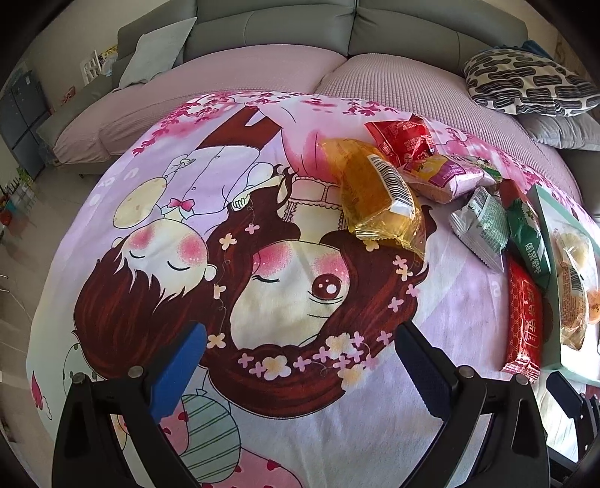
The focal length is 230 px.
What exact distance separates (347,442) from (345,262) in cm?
12.2

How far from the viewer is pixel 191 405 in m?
0.115

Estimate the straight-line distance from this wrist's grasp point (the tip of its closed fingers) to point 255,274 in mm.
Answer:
49

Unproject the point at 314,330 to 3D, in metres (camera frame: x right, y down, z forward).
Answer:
(0.010, 0.046, 0.142)

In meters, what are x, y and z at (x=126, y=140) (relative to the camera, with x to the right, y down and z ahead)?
(-0.539, -0.371, 0.500)

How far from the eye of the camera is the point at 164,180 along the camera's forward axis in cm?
19.6

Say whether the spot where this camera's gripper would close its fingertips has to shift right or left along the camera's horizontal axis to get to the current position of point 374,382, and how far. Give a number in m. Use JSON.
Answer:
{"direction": "right", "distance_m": 0.047}

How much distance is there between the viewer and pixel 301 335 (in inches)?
5.52

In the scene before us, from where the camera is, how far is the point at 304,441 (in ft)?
0.346

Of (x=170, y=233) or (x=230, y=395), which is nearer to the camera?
(x=230, y=395)

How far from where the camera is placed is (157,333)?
0.137 metres

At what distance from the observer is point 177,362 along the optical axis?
74 mm

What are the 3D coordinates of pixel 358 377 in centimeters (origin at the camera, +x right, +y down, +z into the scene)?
(3.6, 7.3, 12.5)

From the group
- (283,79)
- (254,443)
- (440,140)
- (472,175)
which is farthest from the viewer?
(283,79)

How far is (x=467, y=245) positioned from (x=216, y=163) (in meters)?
0.243

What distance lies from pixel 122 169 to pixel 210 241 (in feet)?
0.635

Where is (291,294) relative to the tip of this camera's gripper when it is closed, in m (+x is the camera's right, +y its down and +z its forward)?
(-0.005, -0.011, 0.023)

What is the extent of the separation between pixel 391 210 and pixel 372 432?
5.38 inches

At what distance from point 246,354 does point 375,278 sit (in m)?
0.100

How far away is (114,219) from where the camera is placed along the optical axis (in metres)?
0.179

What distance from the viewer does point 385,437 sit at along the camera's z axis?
10.3 centimetres

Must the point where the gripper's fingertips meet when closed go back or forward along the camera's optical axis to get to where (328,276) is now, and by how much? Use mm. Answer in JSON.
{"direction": "forward", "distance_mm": 26}

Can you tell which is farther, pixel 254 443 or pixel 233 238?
pixel 233 238

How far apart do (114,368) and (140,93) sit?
83.6 centimetres

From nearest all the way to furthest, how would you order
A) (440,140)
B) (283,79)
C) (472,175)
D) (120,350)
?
(120,350), (472,175), (440,140), (283,79)

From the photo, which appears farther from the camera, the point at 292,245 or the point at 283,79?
the point at 283,79

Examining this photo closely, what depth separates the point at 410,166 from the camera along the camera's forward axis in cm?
17.5
